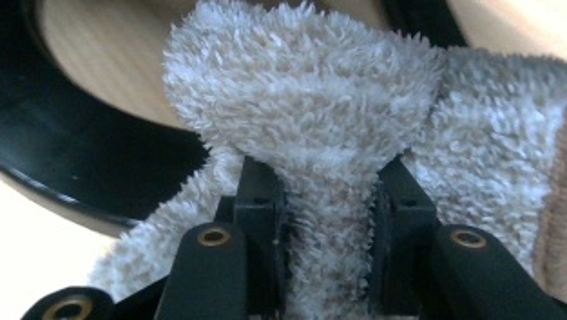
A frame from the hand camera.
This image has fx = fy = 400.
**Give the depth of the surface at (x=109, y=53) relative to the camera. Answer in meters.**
About 0.165 m

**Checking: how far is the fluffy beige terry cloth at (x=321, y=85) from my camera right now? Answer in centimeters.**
About 9.1 cm

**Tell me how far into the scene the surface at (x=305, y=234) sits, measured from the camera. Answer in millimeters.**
About 88 mm

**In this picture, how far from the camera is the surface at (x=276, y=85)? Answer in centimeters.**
About 9.2 cm

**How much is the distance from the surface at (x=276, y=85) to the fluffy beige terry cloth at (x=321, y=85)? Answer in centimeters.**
About 1.1 cm

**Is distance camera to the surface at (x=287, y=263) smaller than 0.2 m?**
Yes

